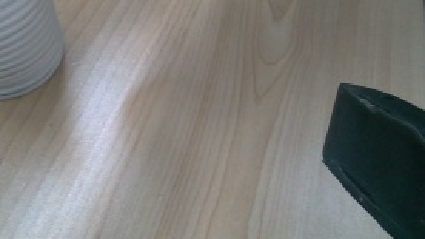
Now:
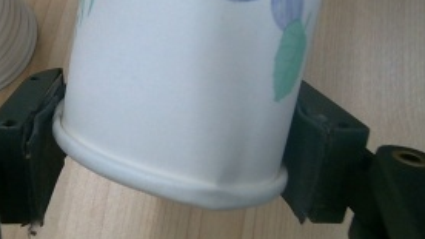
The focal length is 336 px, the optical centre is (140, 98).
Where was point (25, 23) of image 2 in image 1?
[56, 45]
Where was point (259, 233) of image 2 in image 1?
out of view
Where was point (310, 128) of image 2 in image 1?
on the gripper
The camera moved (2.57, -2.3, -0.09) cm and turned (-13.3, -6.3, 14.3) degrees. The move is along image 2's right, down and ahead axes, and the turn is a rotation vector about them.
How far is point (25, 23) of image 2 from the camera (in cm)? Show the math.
Same point in image 1: (56, 45)
Lens distortion: small
Corrected for the turn = (56, 45) rotated by (13.3, 6.3, -14.3) degrees = (70, -17)
Shift in x = 70 - 25 = 45 px
Pixels from centre = 70 - 140 = -70 px
Depth = (focal length · move right - pixels from centre · move ahead) / shift = (336 · 2.57 - (-70) · (-0.09)) / 45 = (863.52 - 6.3) / 45 = 857.22 / 45 = 19.0 cm
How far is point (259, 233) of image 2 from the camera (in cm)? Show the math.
Same point in image 1: out of view, so can't triangulate
Estimated depth ≈ 15.1 cm
